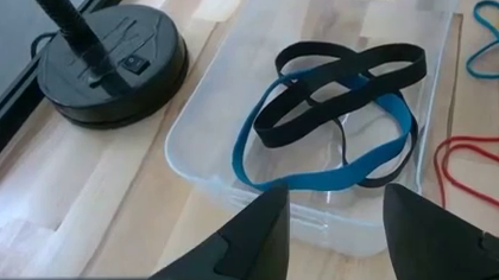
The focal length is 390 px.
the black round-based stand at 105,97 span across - 11.7 cm
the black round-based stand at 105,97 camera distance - 30.6 cm
